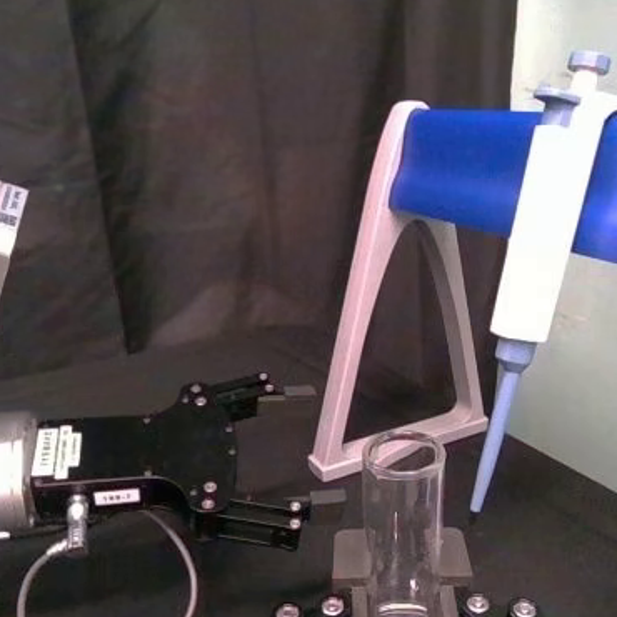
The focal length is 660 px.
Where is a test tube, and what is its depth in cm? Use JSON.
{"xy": [404, 459], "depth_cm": 14.1}
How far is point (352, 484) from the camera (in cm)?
50.9
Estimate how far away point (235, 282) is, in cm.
81.0
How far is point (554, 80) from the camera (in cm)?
79.5
